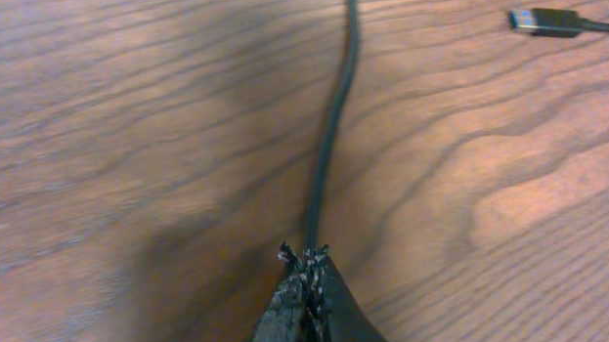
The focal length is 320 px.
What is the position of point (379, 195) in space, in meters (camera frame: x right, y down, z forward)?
(0.030, 0.010, 0.127)

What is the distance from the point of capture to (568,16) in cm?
19.5

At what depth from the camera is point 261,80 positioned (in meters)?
0.132

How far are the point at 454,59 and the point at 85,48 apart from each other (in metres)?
0.167

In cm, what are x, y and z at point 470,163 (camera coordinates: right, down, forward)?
(7.4, -0.3, 14.2)

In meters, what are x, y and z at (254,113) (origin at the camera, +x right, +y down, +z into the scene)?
(-0.020, -0.023, 0.126)

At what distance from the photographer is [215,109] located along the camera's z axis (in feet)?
0.403

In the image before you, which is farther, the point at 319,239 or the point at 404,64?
the point at 404,64

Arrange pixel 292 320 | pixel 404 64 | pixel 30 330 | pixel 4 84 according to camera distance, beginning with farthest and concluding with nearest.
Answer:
pixel 404 64 > pixel 4 84 > pixel 30 330 > pixel 292 320

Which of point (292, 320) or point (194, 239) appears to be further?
point (194, 239)

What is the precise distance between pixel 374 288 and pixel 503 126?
10.4 centimetres

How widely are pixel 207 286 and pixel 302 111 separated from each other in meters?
0.075

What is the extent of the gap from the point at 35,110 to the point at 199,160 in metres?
0.058

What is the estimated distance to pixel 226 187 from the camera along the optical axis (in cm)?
11.4

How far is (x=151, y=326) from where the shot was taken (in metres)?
0.094

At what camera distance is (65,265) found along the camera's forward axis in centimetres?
9.4

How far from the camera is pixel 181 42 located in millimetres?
130

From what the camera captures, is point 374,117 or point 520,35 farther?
point 520,35

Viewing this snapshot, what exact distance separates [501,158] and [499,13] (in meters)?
0.097

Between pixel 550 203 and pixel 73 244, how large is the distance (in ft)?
0.621

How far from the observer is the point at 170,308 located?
9.7cm

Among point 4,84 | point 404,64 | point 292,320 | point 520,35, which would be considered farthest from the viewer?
point 520,35

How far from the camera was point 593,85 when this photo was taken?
0.180m
